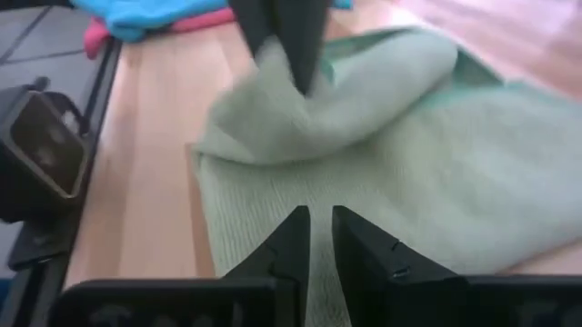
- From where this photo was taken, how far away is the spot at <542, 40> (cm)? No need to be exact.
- 27 centimetres
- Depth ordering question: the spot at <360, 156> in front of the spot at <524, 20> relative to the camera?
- yes
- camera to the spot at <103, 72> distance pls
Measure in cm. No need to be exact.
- 26 centimetres
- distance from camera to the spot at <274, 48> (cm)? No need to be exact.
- 10 centimetres
